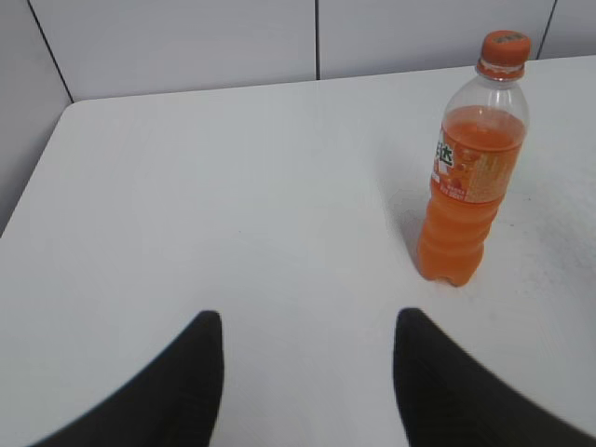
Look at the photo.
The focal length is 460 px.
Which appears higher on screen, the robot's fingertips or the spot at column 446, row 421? The robot's fingertips.
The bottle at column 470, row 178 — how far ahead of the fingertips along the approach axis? Roughly 9.2 inches.
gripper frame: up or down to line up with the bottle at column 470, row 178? Down.
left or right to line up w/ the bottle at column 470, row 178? Right.
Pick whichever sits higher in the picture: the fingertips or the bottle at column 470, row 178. The bottle at column 470, row 178.
